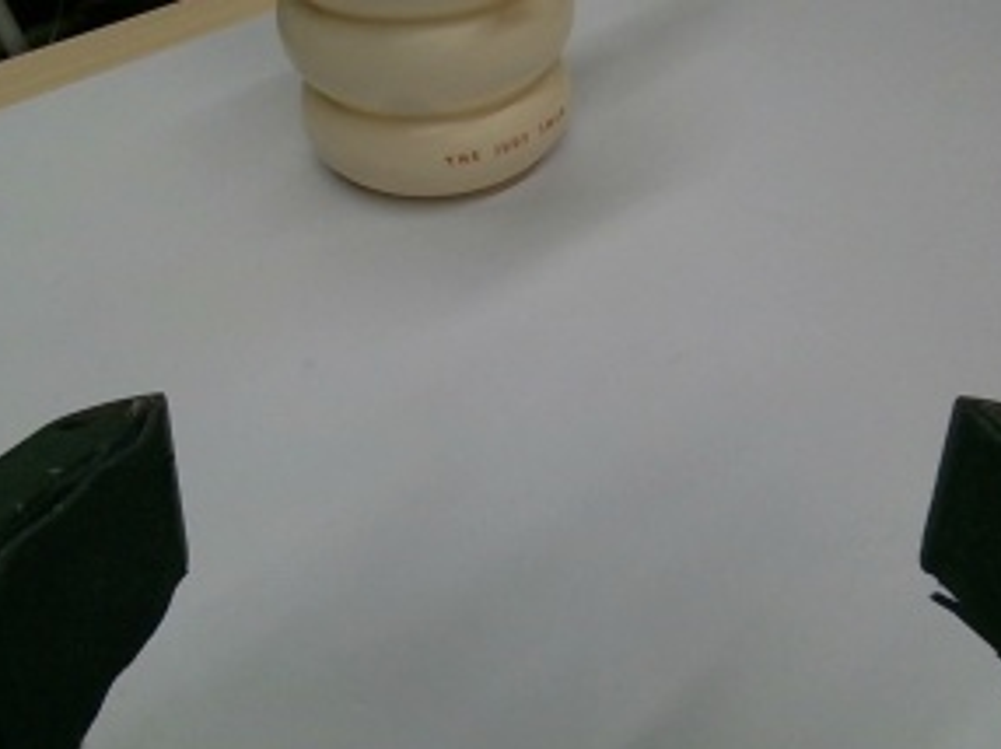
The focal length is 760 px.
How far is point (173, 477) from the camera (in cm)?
8.9
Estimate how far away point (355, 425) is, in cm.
21.4
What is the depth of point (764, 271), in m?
0.249
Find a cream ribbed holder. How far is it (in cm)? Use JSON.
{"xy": [435, 75], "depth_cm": 23.8}
